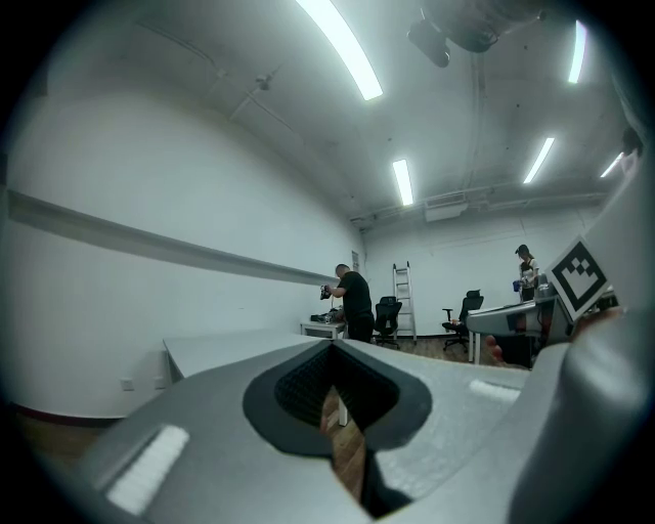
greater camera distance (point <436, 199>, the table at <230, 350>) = point <436, 199>
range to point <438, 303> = 9 feet
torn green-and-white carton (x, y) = not in the image
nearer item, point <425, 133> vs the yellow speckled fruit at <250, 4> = can't see any yellow speckled fruit
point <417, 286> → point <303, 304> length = 8 feet
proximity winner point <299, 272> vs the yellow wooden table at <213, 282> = no yellow wooden table in view
